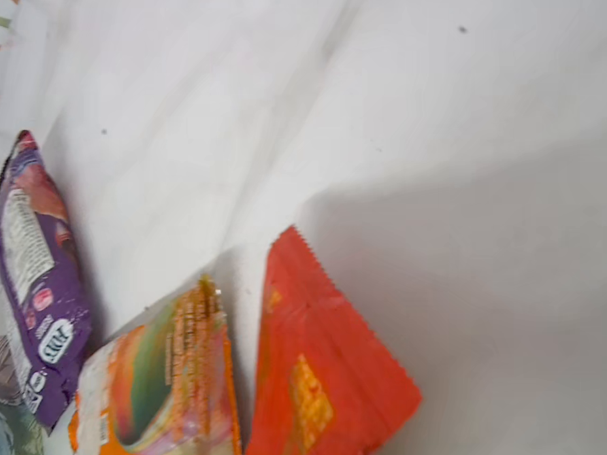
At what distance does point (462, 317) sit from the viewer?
0.125 metres

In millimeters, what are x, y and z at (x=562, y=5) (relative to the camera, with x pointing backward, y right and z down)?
(-115, 63, -50)

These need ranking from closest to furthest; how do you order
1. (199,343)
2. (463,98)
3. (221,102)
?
(463,98)
(199,343)
(221,102)

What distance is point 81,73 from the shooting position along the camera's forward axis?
321 mm

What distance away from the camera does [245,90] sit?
0.644 feet

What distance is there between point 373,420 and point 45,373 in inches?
11.29

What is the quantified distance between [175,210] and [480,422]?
16.6cm

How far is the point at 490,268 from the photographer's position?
0.121 metres

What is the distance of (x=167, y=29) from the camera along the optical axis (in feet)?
0.801

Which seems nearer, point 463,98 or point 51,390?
point 463,98

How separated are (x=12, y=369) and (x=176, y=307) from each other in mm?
246

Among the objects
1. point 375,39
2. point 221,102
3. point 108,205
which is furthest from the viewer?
point 108,205

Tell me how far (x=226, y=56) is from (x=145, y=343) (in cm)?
12.1

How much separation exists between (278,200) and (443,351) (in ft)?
0.272

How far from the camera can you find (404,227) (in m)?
0.140

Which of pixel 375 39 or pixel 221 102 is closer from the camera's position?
pixel 375 39

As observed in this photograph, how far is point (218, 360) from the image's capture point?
7.01 inches

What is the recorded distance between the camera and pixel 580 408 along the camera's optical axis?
0.342 feet

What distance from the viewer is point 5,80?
1.458ft

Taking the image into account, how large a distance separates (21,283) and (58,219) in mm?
45

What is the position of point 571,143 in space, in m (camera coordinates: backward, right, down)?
(-0.111, 0.064, -0.018)

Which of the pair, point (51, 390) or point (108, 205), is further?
point (51, 390)

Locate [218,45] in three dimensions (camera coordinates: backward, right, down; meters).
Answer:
(-0.212, -0.039, -0.076)
